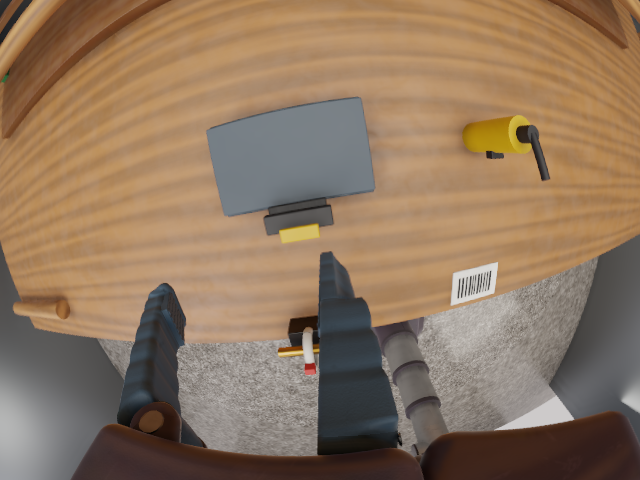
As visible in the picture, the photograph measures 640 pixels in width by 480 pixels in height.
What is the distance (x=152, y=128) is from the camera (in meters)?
0.366

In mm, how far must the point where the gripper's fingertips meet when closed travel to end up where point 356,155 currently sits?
194

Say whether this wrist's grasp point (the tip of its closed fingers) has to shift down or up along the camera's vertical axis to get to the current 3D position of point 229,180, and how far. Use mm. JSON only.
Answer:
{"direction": "up", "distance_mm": 110}

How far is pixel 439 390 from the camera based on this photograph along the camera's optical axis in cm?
166.1

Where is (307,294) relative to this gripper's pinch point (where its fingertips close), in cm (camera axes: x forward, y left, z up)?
(27.5, 2.6, -7.7)

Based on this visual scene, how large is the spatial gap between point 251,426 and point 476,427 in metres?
2.565

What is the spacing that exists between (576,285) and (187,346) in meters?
3.287

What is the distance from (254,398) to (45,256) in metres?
1.743

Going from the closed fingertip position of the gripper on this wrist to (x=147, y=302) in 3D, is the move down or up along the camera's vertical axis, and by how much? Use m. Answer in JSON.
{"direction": "down", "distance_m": 0.019}

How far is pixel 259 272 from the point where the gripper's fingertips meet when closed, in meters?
0.288

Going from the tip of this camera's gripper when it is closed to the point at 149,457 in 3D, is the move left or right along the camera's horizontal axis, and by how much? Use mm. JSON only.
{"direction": "left", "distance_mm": 46}

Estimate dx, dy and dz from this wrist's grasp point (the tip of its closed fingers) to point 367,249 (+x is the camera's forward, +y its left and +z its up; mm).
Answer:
(247, -82, 9)

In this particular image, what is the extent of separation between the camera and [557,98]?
0.326m

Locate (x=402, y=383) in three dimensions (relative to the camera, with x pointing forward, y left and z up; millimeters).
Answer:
(727, -282, -490)

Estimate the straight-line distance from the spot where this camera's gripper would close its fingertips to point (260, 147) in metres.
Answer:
0.211

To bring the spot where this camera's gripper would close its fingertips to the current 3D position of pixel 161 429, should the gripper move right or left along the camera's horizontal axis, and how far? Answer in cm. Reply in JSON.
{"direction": "left", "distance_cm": 5.6}

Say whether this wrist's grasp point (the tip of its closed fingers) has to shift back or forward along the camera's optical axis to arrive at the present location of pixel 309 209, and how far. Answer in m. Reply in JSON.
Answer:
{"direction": "forward", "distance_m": 0.123}

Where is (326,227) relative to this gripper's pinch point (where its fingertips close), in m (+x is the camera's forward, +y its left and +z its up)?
(0.235, -0.009, 0.047)

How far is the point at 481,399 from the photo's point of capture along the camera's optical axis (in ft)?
5.802

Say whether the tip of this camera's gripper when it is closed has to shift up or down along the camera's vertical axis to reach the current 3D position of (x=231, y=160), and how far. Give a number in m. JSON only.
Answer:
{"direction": "up", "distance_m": 0.136}
